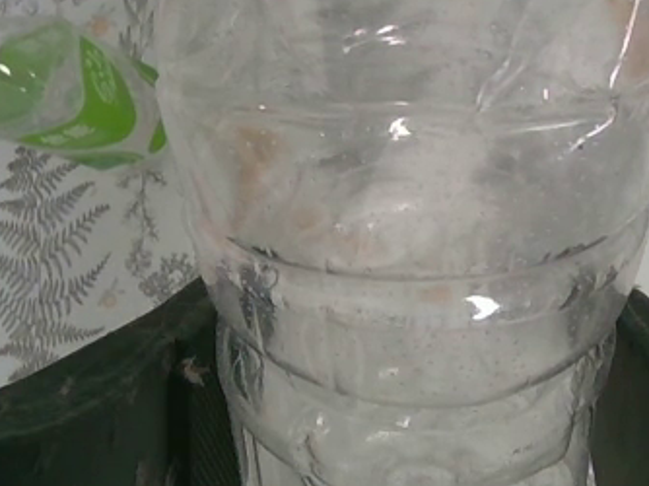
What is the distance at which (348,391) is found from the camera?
79 millimetres

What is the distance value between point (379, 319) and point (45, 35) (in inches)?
13.10

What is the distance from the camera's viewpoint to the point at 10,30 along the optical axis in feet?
1.153

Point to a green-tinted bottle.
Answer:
(68, 86)

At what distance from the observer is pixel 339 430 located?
80 mm

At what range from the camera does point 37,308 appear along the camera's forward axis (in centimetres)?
48.6

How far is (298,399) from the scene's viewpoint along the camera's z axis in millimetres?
82

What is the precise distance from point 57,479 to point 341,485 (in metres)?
0.027

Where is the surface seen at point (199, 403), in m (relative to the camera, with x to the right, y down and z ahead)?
(-0.017, 0.022, 0.111)

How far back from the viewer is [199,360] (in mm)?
111

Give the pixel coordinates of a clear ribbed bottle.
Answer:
(418, 96)

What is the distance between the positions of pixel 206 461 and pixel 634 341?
0.064 meters

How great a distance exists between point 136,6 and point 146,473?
1.456 ft

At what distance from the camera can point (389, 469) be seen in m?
0.080

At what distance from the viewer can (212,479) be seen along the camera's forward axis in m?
0.119

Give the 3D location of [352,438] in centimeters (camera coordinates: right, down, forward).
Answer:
(0.3, 2.0, 8.0)
